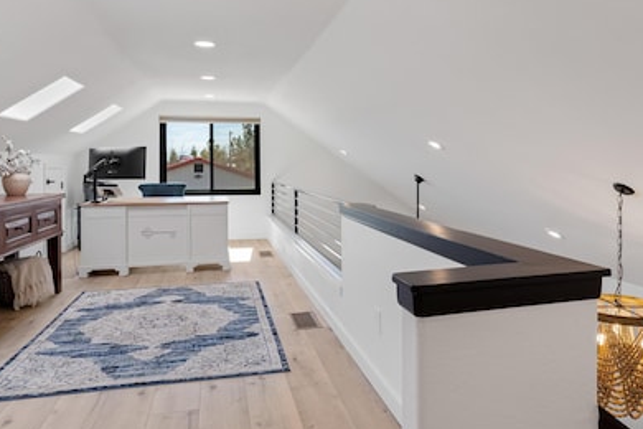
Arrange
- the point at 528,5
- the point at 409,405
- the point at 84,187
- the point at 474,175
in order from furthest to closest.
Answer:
the point at 84,187 → the point at 474,175 → the point at 528,5 → the point at 409,405

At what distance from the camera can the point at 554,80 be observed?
1.98 metres

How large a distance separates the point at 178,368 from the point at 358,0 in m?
2.20

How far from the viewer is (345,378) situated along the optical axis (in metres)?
2.74

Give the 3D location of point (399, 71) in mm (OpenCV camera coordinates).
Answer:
(469, -851, 2962)

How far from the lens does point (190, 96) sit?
6.92 m

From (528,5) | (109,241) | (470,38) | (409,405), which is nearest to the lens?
(409,405)

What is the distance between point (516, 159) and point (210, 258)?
3.40m

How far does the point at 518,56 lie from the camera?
2.01 metres

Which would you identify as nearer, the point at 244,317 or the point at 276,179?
the point at 244,317

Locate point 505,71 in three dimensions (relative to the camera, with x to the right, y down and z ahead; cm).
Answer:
(81, -63, 217)

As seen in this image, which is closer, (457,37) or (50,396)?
(457,37)

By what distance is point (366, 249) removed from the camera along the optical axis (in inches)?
99.7

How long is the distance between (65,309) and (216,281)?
130 cm

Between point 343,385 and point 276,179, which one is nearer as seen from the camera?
point 343,385

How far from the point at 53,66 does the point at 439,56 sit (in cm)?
264

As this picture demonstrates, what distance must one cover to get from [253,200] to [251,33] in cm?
435

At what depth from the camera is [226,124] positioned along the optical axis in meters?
7.72

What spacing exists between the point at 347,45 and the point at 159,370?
2.23m

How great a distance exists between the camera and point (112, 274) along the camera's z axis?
531cm

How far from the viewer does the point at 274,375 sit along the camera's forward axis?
2797mm

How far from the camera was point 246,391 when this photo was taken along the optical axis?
2616mm

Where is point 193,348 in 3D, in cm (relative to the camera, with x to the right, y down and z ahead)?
(-76, 79, 318)
